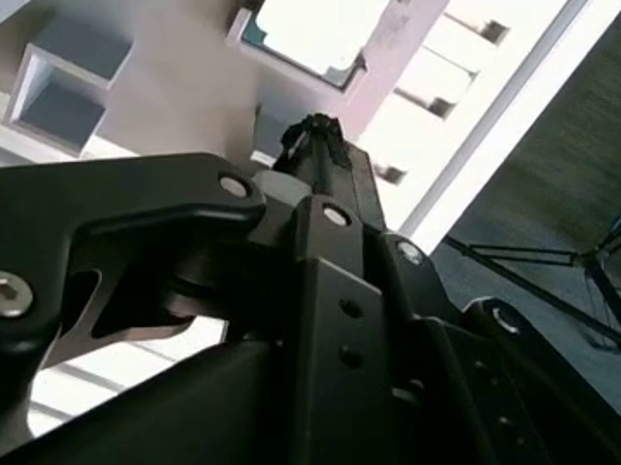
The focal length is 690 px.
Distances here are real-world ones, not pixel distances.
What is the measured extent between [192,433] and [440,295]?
0.061m

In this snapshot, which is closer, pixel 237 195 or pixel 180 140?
pixel 237 195

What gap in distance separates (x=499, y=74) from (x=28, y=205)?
0.835 feet

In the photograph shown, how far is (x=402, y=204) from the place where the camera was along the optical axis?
1.113 ft

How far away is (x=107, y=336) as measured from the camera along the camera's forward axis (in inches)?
4.29

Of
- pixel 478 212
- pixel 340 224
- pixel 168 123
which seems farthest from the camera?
pixel 478 212

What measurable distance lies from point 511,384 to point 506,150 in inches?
9.60

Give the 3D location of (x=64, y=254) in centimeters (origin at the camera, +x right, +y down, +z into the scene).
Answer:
(-3.1, 0.3, 8.4)

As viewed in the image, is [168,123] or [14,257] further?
[168,123]

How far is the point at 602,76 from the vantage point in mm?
1187

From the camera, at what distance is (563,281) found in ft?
4.512

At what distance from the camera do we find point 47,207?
0.297 feet

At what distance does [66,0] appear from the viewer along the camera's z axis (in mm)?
274

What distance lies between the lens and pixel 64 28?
26.7 cm

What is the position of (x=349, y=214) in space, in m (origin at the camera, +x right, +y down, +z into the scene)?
(0.007, -0.003, 0.130)

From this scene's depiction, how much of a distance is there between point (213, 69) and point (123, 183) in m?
0.199

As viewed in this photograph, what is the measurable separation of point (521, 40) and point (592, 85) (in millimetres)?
1000

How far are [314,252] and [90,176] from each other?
0.120 feet

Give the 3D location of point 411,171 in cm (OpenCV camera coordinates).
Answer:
(4.8, -2.9, 32.9)

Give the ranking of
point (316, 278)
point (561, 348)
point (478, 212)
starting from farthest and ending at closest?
point (561, 348) → point (478, 212) → point (316, 278)

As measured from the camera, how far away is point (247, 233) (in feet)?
0.379

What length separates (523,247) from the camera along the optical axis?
4.557 feet

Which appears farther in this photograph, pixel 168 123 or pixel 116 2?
pixel 168 123
